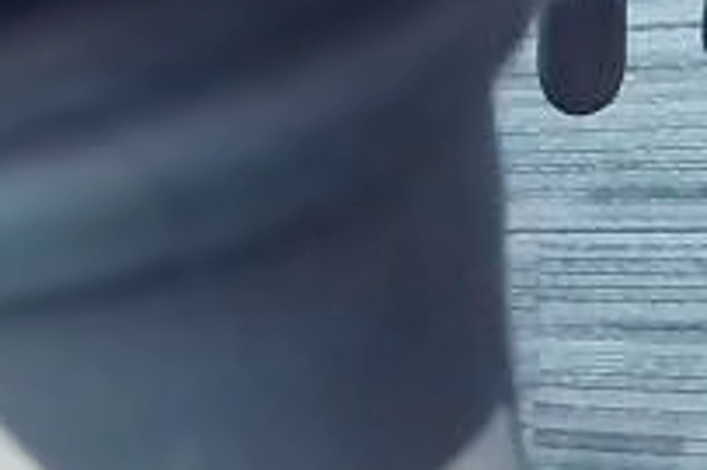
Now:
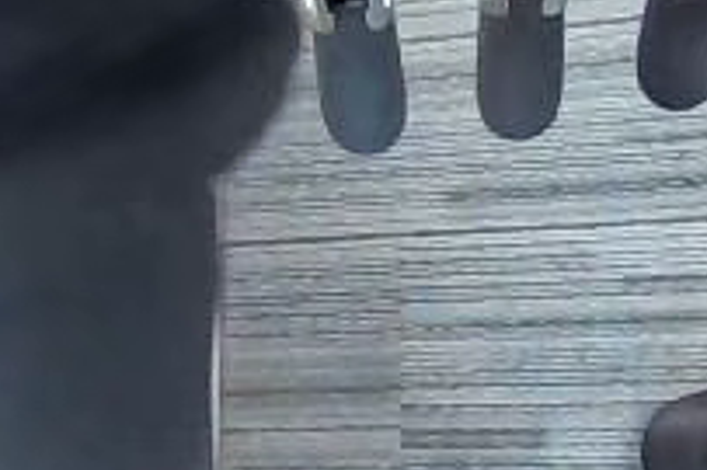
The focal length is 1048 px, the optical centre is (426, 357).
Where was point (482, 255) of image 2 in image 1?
[624, 257]
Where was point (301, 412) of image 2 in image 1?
hidden
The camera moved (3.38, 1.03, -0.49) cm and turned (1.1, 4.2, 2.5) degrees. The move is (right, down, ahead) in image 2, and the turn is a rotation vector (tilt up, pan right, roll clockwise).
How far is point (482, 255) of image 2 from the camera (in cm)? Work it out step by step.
In image 1: (624, 257)
Lens distortion: small
Without the rotation = (624, 257) rotated by (-1.1, -4.2, -2.5) degrees = (541, 271)
Disparity in x = 541 - 482 = 59 px
Pixels from centre = 541 - 426 = 115 px
Depth = (focal length * move right - pixels from centre * move ahead) / disparity = (1048 * 3.38 - 115 * (-0.49)) / 59 = (3542.24 - (-56.35)) / 59 = 3598.59 / 59 = 61.0 cm
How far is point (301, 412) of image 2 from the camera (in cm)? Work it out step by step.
In image 1: hidden, so can't triangulate
Depth by eye ~ 63.7 cm
